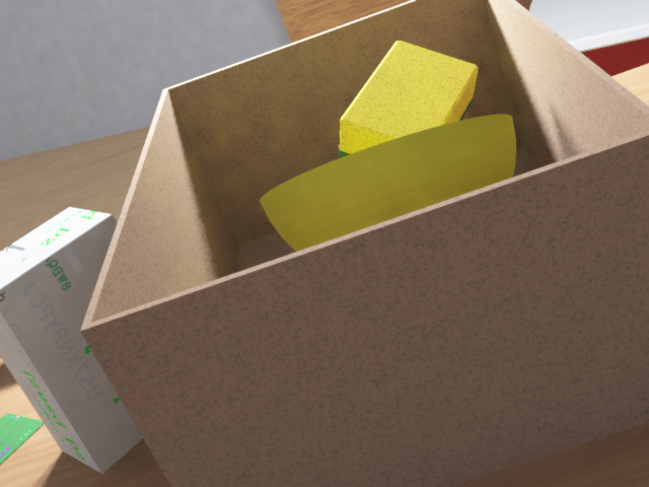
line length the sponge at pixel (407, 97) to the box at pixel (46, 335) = 302 mm
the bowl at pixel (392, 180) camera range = 503 mm
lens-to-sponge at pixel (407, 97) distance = 644 mm
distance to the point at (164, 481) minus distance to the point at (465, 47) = -194 mm
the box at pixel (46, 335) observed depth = 577 mm
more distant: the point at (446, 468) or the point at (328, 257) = The point at (446, 468)
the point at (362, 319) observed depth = 438 mm
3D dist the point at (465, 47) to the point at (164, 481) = 452 mm
